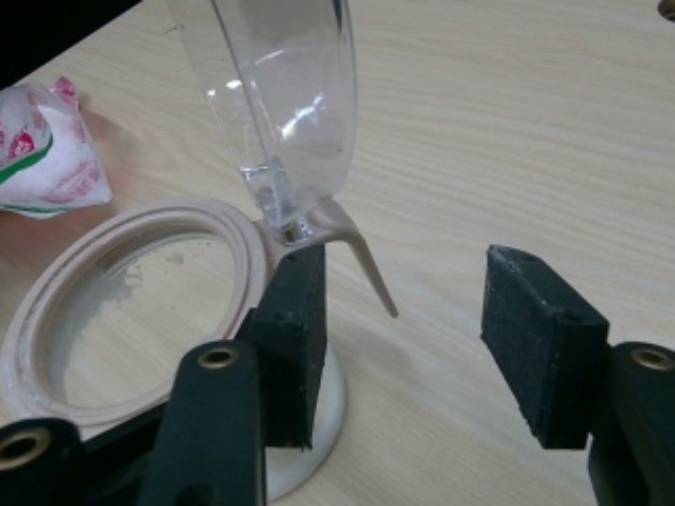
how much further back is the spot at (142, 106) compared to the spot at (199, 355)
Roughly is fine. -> 33 centimetres
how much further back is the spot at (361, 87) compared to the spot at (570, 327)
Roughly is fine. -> 26 centimetres
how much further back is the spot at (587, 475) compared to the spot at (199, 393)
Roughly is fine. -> 9 centimetres
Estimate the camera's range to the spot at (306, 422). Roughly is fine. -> 8 centimetres
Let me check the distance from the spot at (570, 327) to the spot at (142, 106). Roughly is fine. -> 41 centimetres
